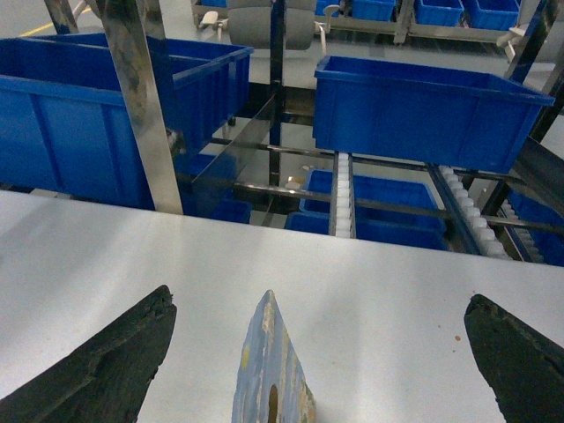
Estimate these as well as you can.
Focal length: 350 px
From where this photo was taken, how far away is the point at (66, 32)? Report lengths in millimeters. About 1093 mm.
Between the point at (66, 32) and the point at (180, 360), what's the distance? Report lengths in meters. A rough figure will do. About 1.22 m, straight-line.
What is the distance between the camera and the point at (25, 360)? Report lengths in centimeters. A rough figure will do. The depth is 30 cm.
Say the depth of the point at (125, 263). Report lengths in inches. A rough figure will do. Depth: 15 in.
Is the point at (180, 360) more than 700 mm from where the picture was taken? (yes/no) no
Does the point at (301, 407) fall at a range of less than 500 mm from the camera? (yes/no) yes
